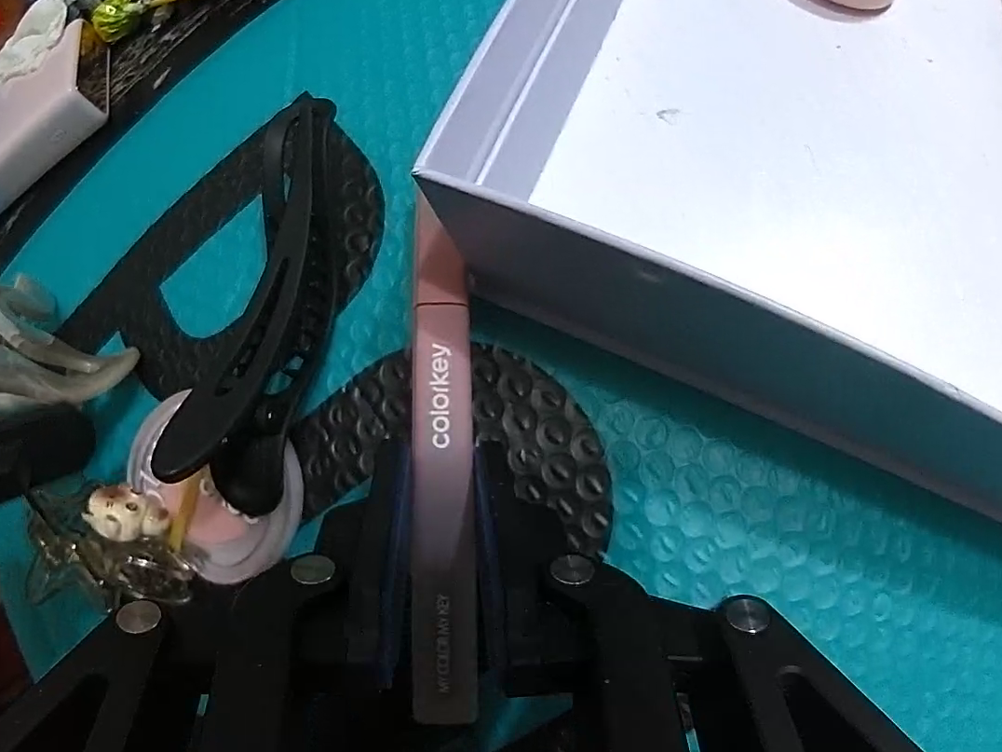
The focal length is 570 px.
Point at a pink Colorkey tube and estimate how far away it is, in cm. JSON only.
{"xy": [445, 406], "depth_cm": 12.0}
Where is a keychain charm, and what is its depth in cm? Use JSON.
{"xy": [119, 509], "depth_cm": 12.6}
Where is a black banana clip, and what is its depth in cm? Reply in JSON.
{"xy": [277, 285], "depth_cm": 14.5}
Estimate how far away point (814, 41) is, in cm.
14.0
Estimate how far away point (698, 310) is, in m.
0.09
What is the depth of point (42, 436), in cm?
10.4
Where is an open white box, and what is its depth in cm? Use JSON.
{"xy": [780, 192], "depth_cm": 13.1}
